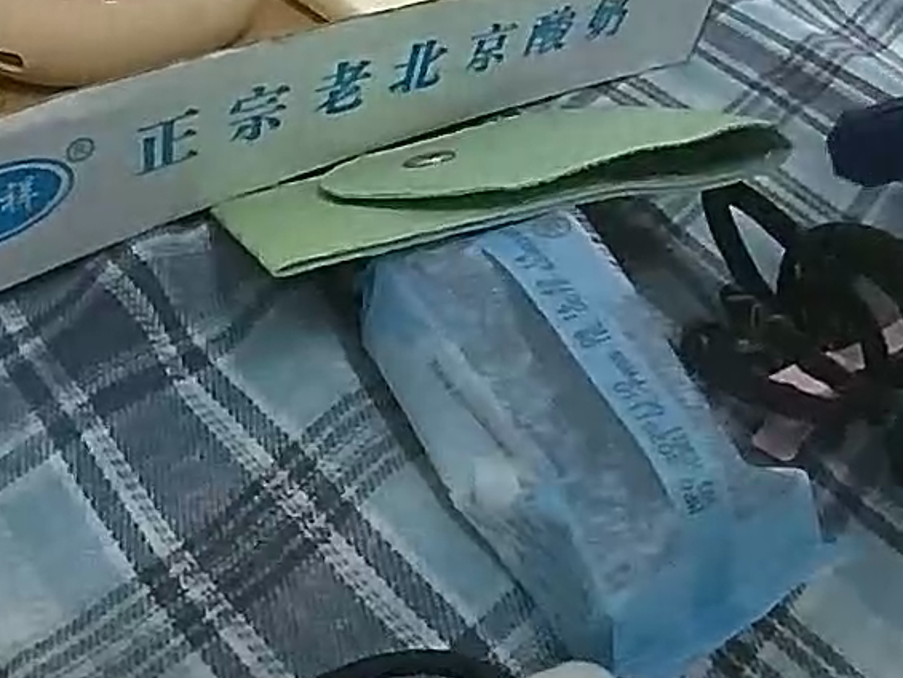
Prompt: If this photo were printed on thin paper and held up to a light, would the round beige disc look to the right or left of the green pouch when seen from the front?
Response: left

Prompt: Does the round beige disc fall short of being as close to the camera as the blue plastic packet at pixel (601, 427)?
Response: yes

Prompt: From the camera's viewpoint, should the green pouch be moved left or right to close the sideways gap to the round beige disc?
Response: left

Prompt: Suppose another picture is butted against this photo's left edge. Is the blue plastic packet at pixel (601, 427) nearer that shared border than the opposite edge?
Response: no

